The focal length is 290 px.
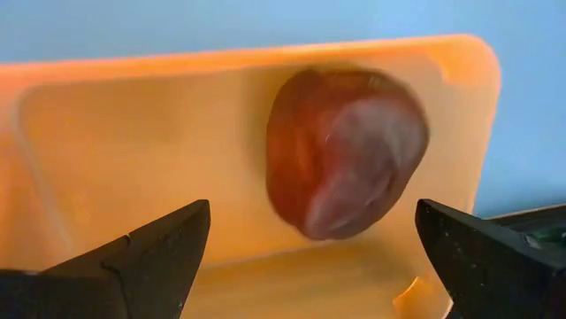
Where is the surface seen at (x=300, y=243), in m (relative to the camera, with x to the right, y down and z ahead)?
(0.009, 0.052, 0.181)

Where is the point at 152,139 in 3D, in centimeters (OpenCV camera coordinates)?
(-6.4, -1.0, 13.7)

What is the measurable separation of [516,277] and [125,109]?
0.494 feet

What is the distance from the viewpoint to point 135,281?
0.206 feet

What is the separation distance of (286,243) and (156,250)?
4.56 inches

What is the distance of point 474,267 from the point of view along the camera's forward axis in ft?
0.254

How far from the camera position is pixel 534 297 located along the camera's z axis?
6.1 cm

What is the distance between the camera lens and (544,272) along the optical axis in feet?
0.193

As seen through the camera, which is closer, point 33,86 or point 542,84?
point 33,86

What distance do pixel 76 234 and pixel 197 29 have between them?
120 millimetres

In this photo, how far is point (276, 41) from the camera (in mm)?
135

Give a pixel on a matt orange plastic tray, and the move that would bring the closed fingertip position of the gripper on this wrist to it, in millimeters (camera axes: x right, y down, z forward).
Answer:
(133,159), offset (-85, -19, 29)

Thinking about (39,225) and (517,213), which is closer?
(39,225)

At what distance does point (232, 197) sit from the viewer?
0.517ft

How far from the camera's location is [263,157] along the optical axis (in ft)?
0.500

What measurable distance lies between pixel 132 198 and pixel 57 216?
0.036 m

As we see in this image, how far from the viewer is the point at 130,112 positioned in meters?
0.131

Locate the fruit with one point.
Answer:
[345, 164]

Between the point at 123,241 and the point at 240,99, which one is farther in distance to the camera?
the point at 240,99
